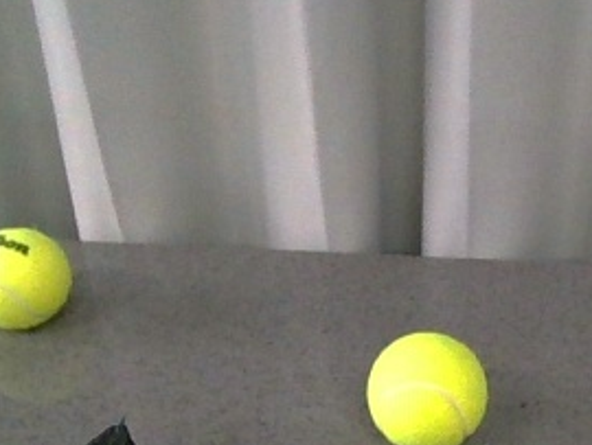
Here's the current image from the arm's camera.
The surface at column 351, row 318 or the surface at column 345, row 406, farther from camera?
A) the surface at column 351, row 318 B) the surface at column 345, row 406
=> A) the surface at column 351, row 318
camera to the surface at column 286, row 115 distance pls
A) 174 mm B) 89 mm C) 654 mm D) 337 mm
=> C) 654 mm
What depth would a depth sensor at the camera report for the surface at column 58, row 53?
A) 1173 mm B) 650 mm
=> B) 650 mm
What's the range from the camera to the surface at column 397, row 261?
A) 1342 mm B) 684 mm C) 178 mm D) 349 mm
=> B) 684 mm
